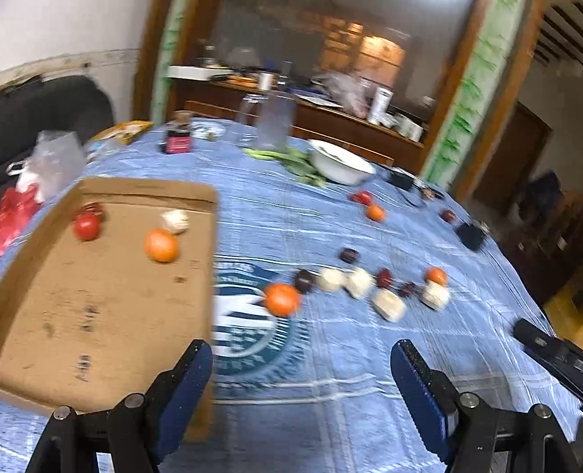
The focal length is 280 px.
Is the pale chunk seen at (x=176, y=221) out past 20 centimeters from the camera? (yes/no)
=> Yes
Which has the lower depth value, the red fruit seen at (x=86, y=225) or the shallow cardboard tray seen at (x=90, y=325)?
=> the shallow cardboard tray
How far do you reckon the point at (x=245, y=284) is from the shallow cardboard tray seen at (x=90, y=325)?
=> Roughly 16 centimeters.
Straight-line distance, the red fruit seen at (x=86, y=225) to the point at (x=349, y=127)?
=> I get 102 centimeters.
